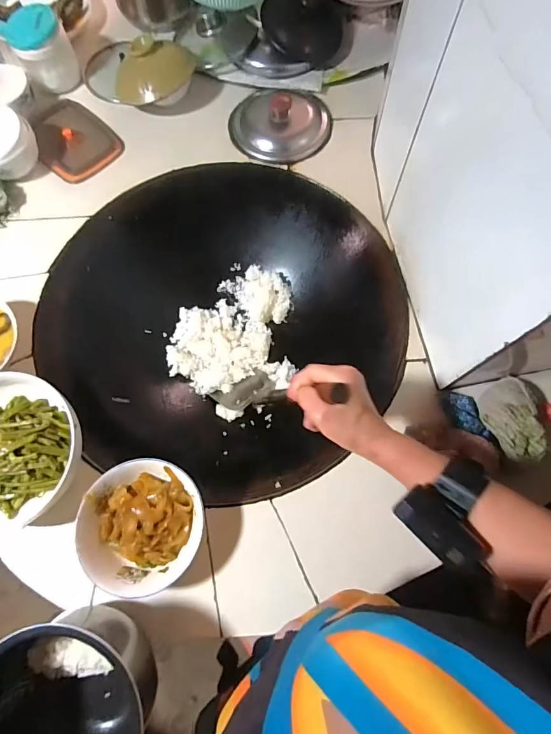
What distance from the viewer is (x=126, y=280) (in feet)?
2.424

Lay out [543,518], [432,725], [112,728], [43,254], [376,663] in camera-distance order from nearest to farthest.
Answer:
[432,725], [376,663], [543,518], [112,728], [43,254]

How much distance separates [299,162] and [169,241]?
283 mm

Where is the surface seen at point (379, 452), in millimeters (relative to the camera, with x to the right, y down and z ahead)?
(100, 82, 382)

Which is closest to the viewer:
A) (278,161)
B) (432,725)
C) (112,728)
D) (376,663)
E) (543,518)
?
(432,725)

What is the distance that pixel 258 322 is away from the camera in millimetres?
792

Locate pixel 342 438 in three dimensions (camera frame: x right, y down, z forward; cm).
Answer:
(6.6, 7.1, 39.2)

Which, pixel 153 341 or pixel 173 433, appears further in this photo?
pixel 153 341

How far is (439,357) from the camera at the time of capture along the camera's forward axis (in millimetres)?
563

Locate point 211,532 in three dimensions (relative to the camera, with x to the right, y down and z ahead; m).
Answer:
(-0.085, 0.219, 0.527)

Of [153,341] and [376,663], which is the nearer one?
[376,663]

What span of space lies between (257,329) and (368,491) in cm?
39.0

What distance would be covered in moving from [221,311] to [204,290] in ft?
0.190

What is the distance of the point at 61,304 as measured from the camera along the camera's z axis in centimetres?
66.7

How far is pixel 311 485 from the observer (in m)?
0.539

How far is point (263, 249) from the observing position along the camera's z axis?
0.784 m

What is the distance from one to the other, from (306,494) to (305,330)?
0.335m

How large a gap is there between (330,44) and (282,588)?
924mm

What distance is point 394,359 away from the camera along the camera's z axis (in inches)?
23.90

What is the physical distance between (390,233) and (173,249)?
40.4cm

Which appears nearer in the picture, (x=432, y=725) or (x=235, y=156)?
(x=432, y=725)

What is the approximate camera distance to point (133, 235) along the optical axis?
73.1 cm

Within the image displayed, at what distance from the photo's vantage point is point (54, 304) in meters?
0.661
